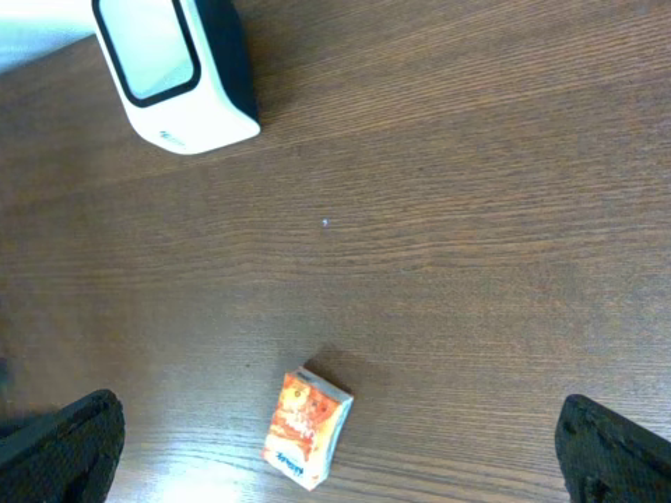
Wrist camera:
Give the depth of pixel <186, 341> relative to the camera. 41 centimeters.
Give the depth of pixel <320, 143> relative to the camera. 35 centimeters.
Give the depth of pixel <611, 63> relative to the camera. 27 centimeters.
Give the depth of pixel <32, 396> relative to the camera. 51 centimeters.
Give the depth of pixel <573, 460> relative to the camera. 9 centimeters.
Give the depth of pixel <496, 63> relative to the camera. 29 centimeters.
